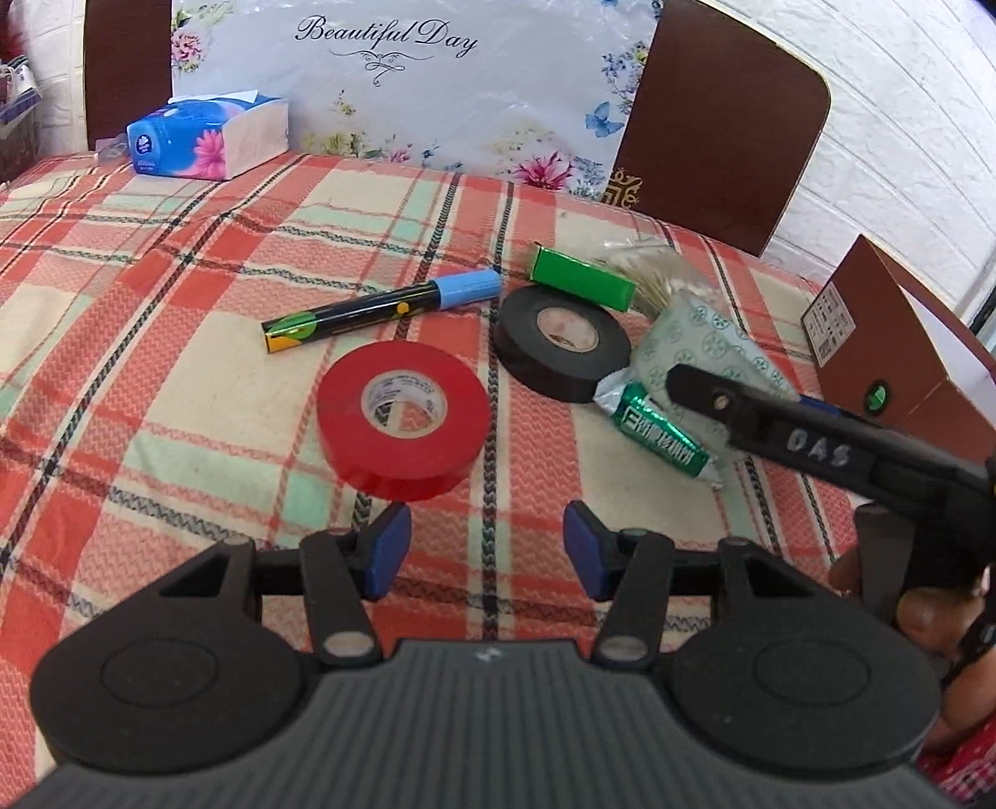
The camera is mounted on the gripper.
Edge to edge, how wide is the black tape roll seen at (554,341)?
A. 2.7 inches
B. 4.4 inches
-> A.
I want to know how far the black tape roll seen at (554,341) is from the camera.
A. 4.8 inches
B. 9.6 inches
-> B.
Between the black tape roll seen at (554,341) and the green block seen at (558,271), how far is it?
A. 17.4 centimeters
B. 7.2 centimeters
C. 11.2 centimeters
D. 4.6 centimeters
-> D.
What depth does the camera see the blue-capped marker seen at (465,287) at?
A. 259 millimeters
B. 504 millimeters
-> A.
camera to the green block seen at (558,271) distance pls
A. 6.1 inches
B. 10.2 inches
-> B.
